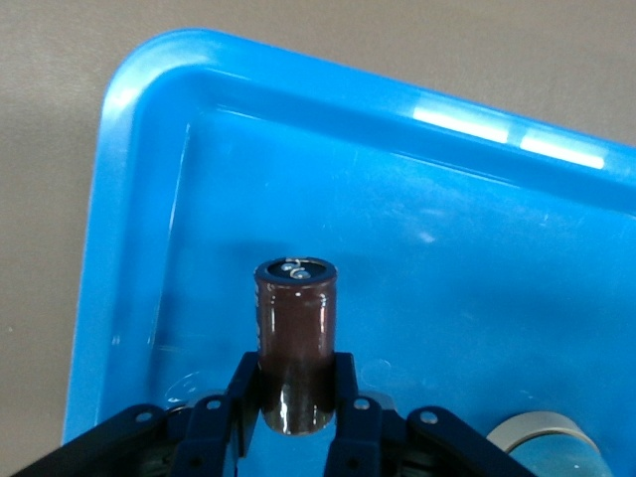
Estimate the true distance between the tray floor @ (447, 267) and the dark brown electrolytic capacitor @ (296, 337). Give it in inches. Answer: 3.6
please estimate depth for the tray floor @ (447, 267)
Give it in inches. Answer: 7.3
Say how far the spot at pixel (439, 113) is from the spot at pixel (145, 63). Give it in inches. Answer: 4.2
